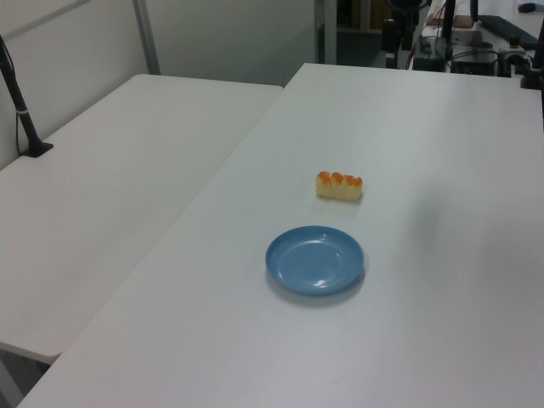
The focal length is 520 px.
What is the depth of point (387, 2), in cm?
99.1
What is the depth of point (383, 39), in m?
0.996
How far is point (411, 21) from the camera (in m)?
1.038
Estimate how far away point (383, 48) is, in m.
1.004
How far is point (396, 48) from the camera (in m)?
1.012
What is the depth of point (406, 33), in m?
1.087
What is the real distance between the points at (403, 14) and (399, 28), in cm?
2.7
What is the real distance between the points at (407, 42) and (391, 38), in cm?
12.7
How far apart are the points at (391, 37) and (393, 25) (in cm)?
2.2
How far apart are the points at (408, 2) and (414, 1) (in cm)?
1.2
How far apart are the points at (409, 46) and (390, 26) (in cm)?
14.0
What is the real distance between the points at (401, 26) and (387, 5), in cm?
4.9
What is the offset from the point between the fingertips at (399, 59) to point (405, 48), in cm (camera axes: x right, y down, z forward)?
2.1, -2.9, 2.6
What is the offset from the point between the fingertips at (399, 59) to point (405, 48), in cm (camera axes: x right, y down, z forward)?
1.9, -3.1, 2.6
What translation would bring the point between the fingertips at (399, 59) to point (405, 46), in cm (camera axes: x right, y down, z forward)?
2.0, -3.3, 2.2
